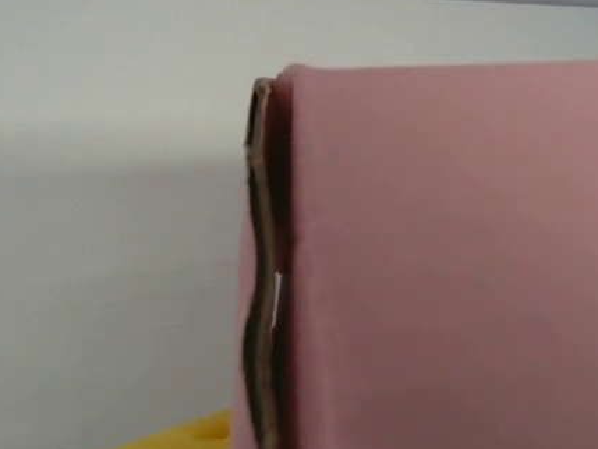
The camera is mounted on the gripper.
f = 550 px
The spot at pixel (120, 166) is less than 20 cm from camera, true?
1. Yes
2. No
2. No

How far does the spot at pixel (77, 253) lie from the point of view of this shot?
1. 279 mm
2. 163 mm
1. 279 mm

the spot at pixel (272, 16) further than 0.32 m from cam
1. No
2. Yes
2. Yes

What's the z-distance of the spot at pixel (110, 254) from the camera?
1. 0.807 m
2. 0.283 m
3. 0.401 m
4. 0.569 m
2. 0.283 m

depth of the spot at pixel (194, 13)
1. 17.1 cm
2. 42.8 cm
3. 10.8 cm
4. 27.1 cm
2. 42.8 cm

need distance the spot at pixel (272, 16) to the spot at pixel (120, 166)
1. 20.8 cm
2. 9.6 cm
1. 20.8 cm

